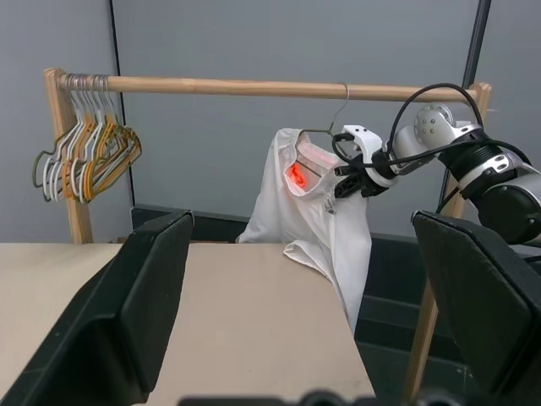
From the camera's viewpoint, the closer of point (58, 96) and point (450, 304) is point (450, 304).
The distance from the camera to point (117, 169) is 26 inches.
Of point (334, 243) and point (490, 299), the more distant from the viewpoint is point (334, 243).
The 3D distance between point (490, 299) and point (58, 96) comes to 29 inches.
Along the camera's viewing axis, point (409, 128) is 18 inches out.
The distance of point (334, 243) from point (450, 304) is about 20 inches.
